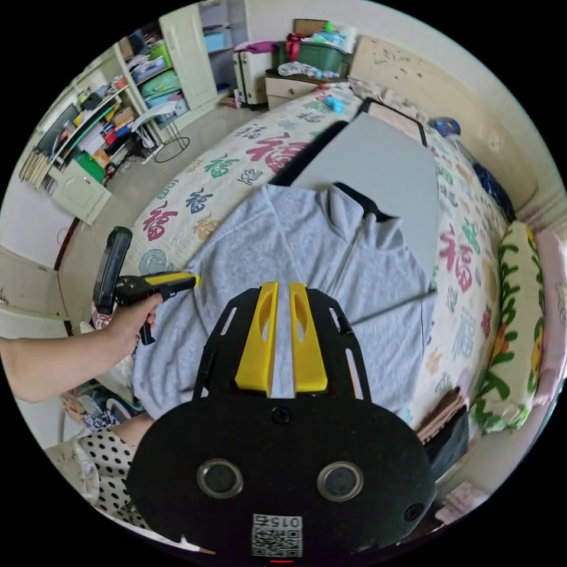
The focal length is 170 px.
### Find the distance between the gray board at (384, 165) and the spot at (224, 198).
~54.3 cm

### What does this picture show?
A fisheye view of a bedroom where a gray zip-collar top lies partly over a gray board on a patterned bed, with a black and yellow gripper in front and a hand holding another device on the left.

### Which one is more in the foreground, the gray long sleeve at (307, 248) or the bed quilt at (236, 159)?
the gray long sleeve

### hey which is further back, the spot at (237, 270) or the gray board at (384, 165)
the gray board at (384, 165)

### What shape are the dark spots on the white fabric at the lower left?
The spots are round.

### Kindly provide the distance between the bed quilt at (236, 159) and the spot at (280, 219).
~31.3 cm

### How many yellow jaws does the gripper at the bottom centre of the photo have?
Two yellow jaws

